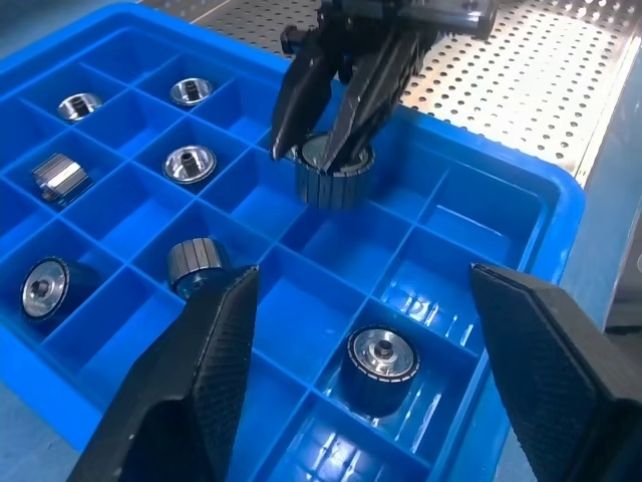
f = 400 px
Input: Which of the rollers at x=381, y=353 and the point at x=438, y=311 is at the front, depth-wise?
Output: The rollers at x=381, y=353
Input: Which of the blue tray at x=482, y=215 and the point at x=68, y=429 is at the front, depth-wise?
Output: The point at x=68, y=429
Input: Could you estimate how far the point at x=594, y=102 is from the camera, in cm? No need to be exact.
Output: 34 cm
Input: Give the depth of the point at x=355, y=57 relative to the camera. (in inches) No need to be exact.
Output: 7 in
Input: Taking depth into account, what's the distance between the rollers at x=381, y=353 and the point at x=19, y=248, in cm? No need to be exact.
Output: 20 cm
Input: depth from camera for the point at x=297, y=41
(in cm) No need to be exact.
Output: 20 cm
